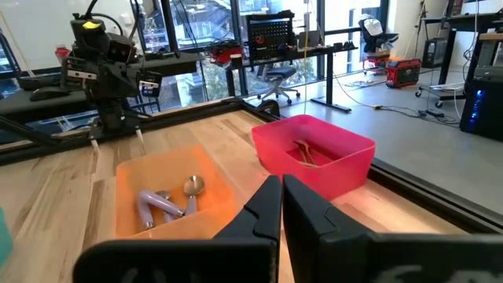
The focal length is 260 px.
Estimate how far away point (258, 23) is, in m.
2.247
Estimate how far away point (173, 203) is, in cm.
35.8
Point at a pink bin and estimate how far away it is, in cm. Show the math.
Location: (334, 144)
Edge pixels: (252, 132), (366, 176)
Apparent size = sqrt((366 - 252)^2 + (176 - 132)^2) = 122 px
Physical size ≈ 20.9 cm
Depth = focal length * physical size / apparent size = 260 * 20.9 / 122 = 44.5 cm
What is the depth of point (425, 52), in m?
4.623
